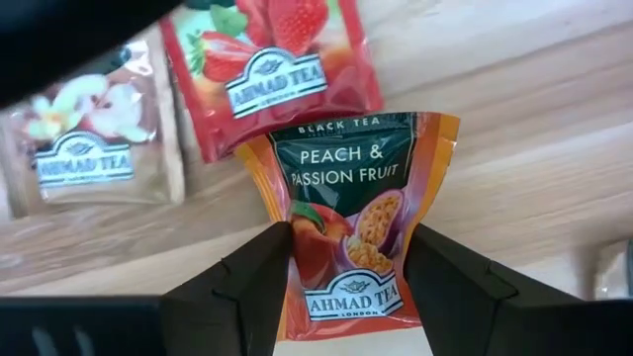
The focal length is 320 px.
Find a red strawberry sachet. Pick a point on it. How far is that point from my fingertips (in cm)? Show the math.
Where the fingertips would meet: at (348, 237), depth ≈ 11.0 cm
Red strawberry sachet: at (271, 62), depth ≈ 10.8 cm
Ahead = object depth - fingertip depth = 10.8 - 11.0 = -0.2 cm
Right of the fingertips ≈ -2.6 cm
Down from the fingertips ≈ -5.9 cm
Straight-line distance = √(ahead² + right² + down²) = √((-0.2)² + (-2.6)² + (-5.9)²) = 6.5 cm
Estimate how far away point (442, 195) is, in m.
0.120
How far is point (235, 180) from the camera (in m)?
0.119
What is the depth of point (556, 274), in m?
0.126
